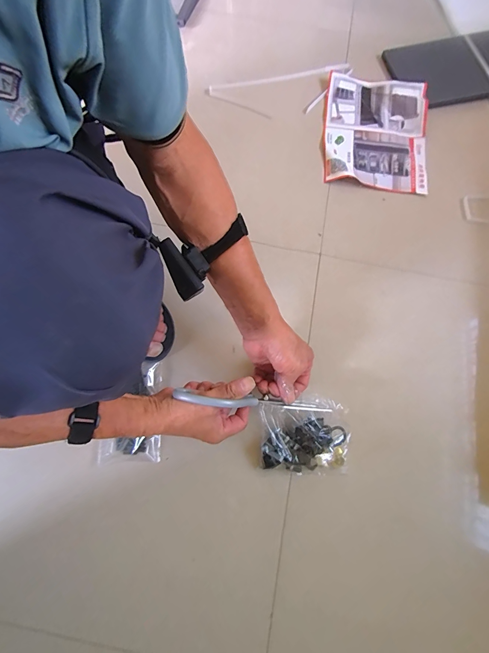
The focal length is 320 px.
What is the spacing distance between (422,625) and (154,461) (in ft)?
1.339

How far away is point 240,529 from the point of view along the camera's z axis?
44.3cm

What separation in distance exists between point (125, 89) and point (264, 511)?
1.632ft

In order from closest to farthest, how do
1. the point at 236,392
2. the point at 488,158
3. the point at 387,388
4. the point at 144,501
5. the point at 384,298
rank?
the point at 236,392
the point at 144,501
the point at 387,388
the point at 384,298
the point at 488,158

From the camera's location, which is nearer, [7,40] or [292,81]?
[7,40]

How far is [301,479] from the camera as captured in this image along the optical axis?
1.525 feet

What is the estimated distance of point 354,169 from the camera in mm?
622

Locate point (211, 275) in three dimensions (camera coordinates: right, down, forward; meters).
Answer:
(-0.040, -0.062, 0.394)

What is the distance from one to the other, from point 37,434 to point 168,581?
27.6 cm

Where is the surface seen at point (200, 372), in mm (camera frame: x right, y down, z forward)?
(-69, 73, 507)

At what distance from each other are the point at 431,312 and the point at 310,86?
553 mm

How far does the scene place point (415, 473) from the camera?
1.551 ft

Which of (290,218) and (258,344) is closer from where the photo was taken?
(258,344)

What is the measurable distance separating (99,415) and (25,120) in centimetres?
25.9

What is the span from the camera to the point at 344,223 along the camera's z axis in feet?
1.968

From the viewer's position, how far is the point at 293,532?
447 mm

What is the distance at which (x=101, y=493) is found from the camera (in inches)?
17.86

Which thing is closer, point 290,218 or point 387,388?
point 387,388

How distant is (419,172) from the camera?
63.0 centimetres

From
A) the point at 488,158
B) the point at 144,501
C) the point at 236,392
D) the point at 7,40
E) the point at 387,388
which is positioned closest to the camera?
the point at 7,40

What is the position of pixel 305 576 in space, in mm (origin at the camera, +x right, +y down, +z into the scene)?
(81, 332, 430)

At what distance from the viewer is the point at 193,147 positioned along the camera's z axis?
0.337 metres

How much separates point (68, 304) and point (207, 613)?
463 mm
